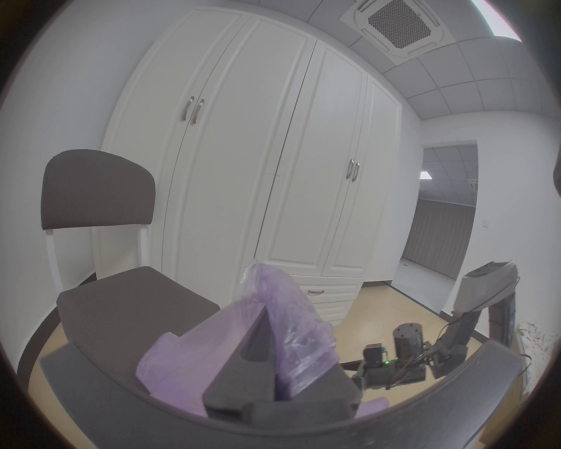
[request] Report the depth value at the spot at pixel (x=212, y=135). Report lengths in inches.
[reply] The depth is 20.1 inches.
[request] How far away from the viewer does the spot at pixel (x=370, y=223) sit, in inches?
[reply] Roughly 34.0 inches.
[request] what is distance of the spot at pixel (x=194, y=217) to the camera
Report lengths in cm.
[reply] Maybe 55.7 centimetres.
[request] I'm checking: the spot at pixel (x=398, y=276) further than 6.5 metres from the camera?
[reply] nope
